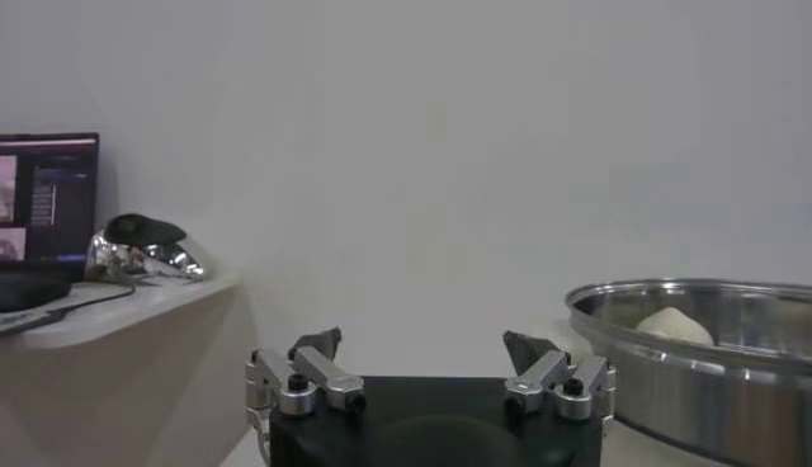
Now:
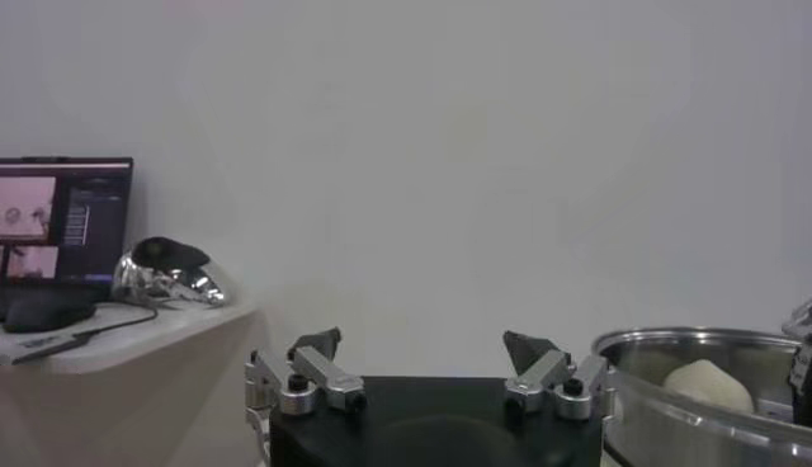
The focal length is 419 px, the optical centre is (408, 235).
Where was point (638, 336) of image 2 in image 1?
[610, 289]
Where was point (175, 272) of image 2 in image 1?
[151, 248]
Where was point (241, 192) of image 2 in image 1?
[215, 165]
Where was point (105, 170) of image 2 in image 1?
[70, 147]
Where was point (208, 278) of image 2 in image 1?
[186, 253]
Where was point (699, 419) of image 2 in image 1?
[664, 355]
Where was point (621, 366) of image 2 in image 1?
[594, 314]
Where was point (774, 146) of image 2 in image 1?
[740, 103]
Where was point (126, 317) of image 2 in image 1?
[102, 294]
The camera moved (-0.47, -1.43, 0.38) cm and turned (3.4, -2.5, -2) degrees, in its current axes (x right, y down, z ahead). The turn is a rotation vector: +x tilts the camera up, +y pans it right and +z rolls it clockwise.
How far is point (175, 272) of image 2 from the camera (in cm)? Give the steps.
Same point in image 1: (151, 248)
Lens distortion: small
With the camera's turn undone = (151, 248) rotated by (-3.4, 2.5, 2) degrees = (174, 264)
Shift in y = 264 − 272 = -8 px, too small to triangulate
Depth ≈ 69.2 cm
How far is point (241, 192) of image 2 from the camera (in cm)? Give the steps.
Same point in image 1: (215, 165)
Lens distortion: small
With the camera's turn undone = (215, 165) rotated by (-3.4, 2.5, 2) degrees = (240, 185)
Shift in y = 185 − 192 = -7 px, too small to triangulate
Depth ≈ 76.2 cm
